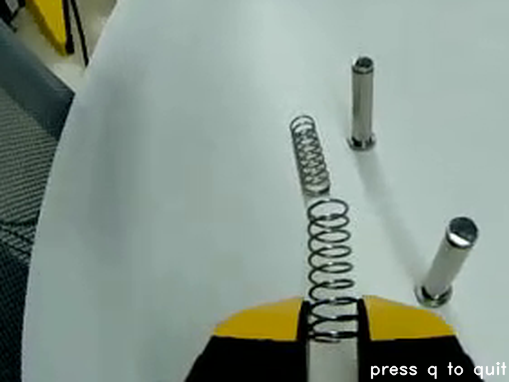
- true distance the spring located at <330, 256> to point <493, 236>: 0.085 m
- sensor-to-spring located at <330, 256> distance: 0.184 m
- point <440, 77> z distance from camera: 0.247 m
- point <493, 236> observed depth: 0.168 m
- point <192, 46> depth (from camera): 0.330 m
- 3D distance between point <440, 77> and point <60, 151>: 0.297 m
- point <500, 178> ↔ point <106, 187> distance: 0.244 m
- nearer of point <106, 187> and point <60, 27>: point <60, 27>
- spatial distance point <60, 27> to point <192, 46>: 0.224 m
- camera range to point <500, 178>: 0.186 m
